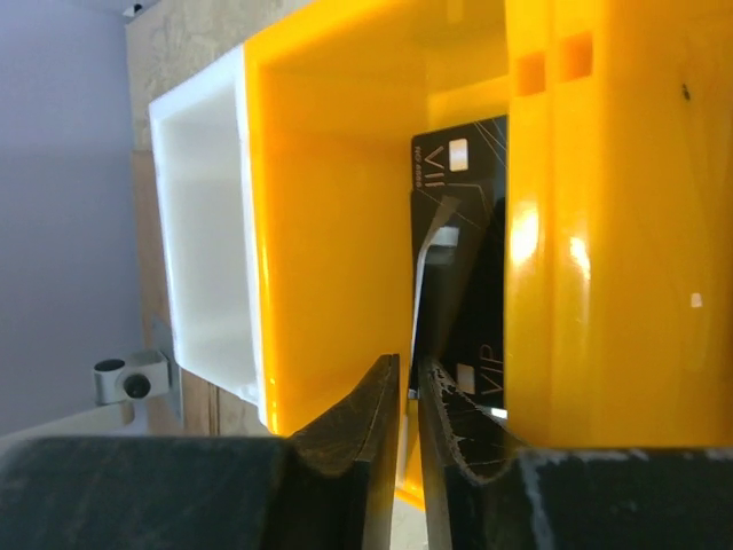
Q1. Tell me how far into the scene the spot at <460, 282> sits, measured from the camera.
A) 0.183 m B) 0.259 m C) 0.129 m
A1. A

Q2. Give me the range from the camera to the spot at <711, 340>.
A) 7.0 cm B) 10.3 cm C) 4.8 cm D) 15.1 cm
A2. B

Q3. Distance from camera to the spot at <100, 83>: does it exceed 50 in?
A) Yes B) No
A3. B

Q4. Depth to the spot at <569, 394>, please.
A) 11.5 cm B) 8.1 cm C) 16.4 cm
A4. B

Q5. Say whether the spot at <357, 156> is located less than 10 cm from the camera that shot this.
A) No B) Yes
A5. A

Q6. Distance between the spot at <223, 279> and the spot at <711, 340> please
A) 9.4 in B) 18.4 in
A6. A

